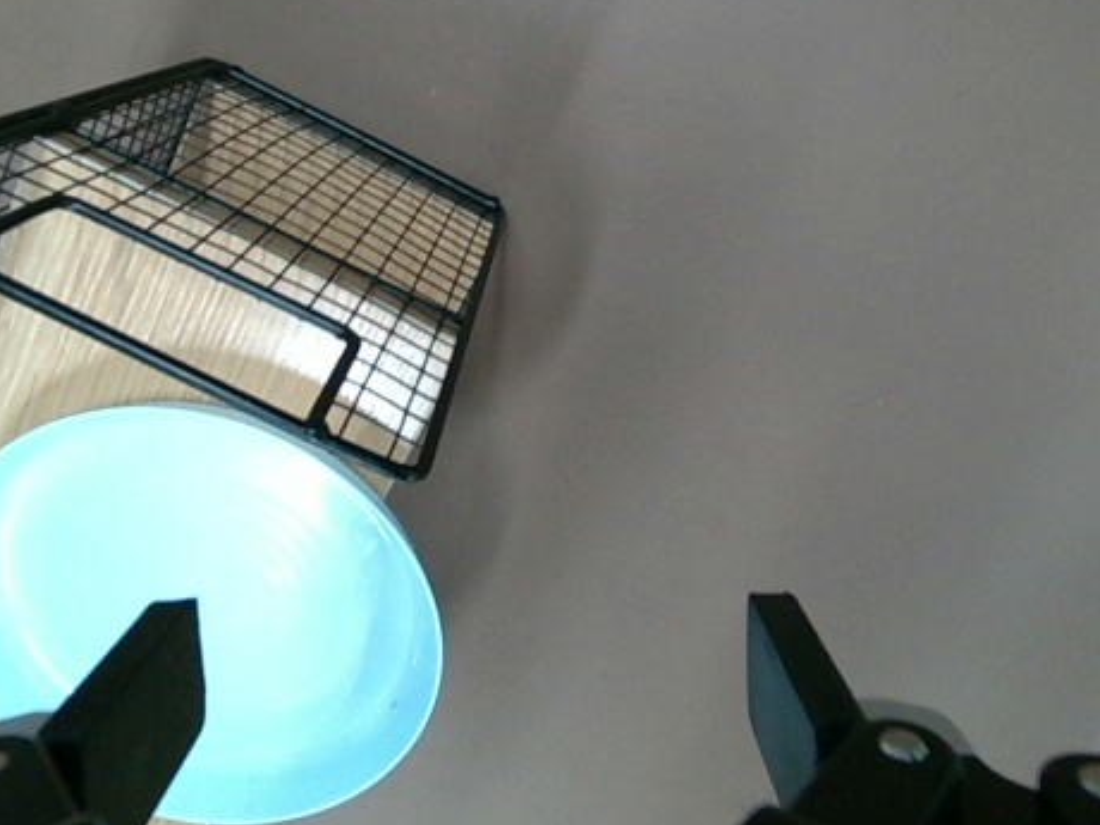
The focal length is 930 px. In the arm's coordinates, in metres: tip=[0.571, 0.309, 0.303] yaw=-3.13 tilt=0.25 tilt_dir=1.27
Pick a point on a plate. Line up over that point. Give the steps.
Plate: at (118, 510)
Going straight down, the gripper lands at: (555, 180)
Offset right in the image ~ -0.151 m
Offset up in the image ~ -0.080 m
Image right, in the arm's axes = (cos(yaw), sin(yaw)) = (cos(-3.13), sin(-3.13)) = (-1.000, -0.012)
Image up, in the arm's axes = (-sin(yaw), cos(yaw)) = (0.012, -1.000)
Move = offset right * image right + offset up * image up = -0.151 * (-1.000, -0.012) + (-0.080) * (0.012, -1.000) = (0.150, 0.082) m
New position = tip + move = (0.571, 0.309) + (0.150, 0.082) = (0.721, 0.391) m
Length of the move = sqrt(0.150**2 + 0.082**2) = 0.171 m
Lined up to begin with (within 0.02 m)? 0.171 >= 0.02, so no
